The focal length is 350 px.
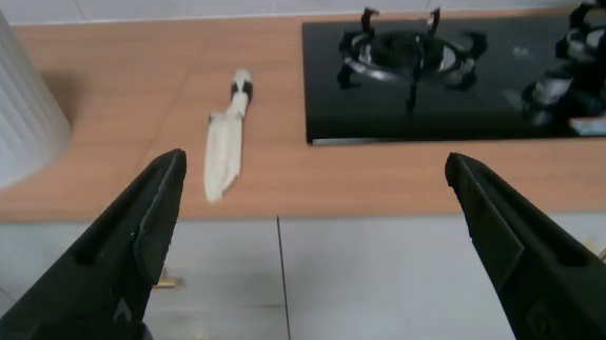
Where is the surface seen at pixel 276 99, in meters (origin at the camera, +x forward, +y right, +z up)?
(0.460, -0.036, 0.094)

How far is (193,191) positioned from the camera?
14.03 inches

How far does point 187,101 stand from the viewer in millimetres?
455

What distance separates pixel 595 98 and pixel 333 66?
353mm

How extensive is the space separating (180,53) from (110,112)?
0.180 m

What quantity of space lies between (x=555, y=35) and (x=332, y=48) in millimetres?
400

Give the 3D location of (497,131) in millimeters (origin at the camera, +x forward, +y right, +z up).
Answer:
(423, 233, 47)

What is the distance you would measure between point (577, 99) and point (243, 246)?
0.480 m

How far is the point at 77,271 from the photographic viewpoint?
0.071m

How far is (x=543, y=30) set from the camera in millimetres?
637

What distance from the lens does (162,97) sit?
46.6 cm

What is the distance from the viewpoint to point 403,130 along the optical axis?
1.355ft

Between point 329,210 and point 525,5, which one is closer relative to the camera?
point 329,210

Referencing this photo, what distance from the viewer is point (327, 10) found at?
0.799 metres

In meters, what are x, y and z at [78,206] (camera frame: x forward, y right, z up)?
(0.349, -0.232, -0.038)

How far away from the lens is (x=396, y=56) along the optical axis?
543 mm

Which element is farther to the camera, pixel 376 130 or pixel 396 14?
pixel 396 14

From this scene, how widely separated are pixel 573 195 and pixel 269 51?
1.492 feet

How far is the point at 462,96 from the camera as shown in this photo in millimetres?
470

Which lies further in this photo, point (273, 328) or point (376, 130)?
point (273, 328)

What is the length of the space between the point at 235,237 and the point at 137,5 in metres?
0.659

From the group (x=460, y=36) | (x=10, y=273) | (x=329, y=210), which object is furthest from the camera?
(x=460, y=36)

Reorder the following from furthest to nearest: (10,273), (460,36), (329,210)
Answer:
1. (460,36)
2. (10,273)
3. (329,210)
